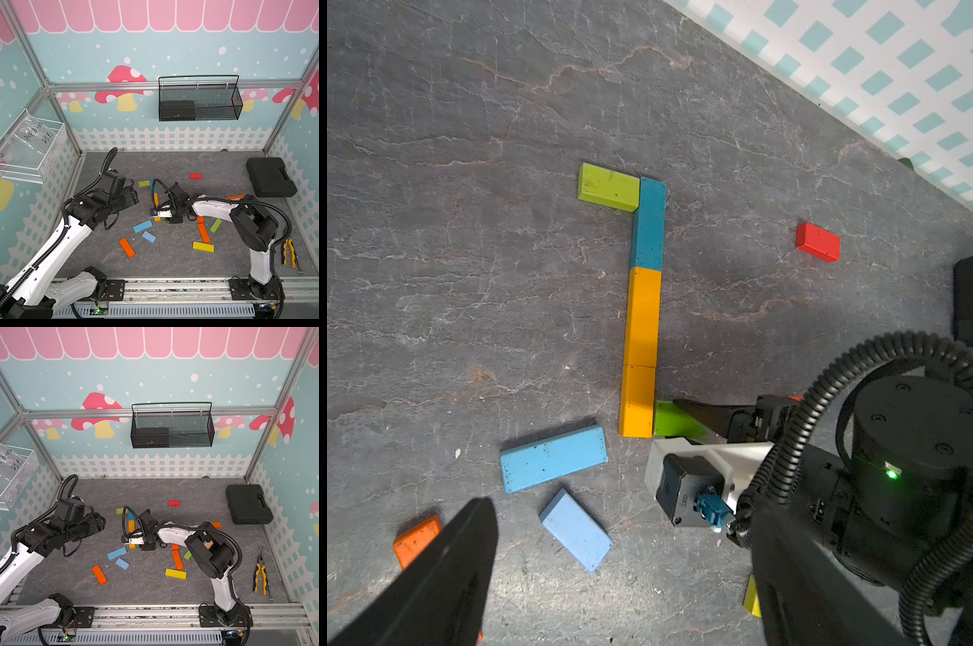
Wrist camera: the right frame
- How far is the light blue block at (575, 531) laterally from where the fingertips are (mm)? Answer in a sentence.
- The off-center distance of the light blue block at (575, 531) from the gripper centerline is 37 millimetres to the left.
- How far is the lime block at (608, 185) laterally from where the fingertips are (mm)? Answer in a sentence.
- The off-center distance of the lime block at (608, 185) from the gripper centerline is 13 millimetres to the left.
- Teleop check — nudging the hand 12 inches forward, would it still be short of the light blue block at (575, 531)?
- No.
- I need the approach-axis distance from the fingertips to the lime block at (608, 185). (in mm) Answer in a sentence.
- For the fingertips to be even with the lime block at (608, 185), the arm must advance 306 millimetres.
